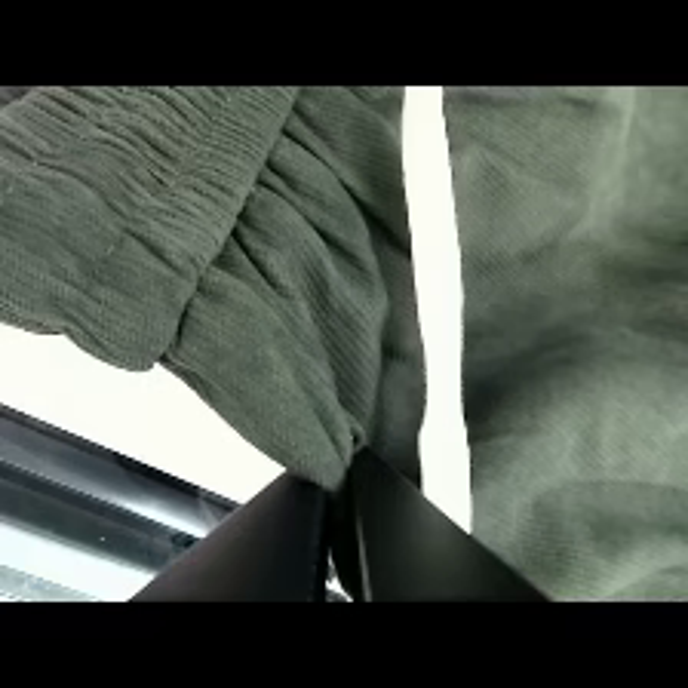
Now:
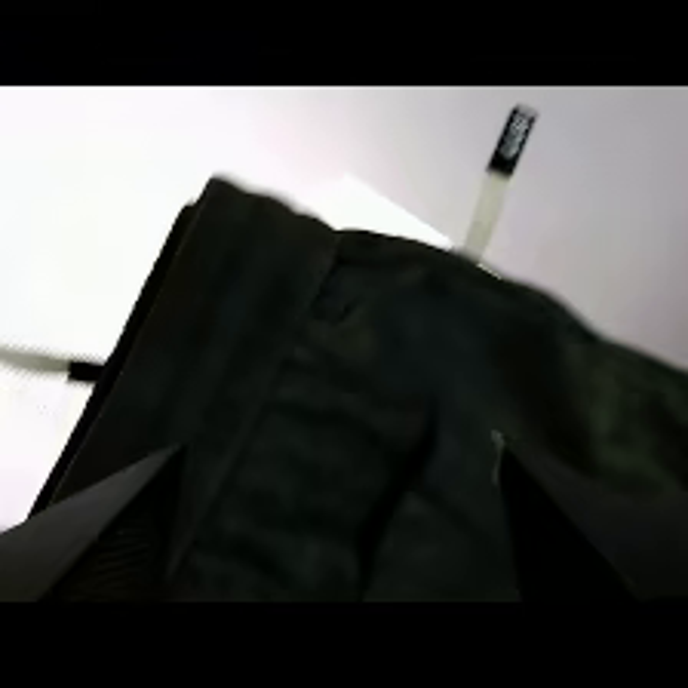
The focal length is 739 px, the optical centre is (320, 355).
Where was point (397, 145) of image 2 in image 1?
out of view
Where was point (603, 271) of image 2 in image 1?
out of view
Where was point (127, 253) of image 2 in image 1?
out of view
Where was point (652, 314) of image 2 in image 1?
out of view
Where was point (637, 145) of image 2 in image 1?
out of view
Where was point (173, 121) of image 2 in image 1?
out of view
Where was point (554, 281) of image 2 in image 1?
out of view
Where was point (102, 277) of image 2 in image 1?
out of view
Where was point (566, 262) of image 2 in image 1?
out of view
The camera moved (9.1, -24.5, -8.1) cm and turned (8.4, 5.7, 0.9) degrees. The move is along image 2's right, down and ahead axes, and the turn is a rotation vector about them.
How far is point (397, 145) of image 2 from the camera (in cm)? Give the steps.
Match in image 1: out of view, so can't triangulate
Depth by eye: about 34.1 cm
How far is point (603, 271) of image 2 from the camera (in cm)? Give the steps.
Match in image 1: out of view, so can't triangulate
Depth by eye: about 37.9 cm
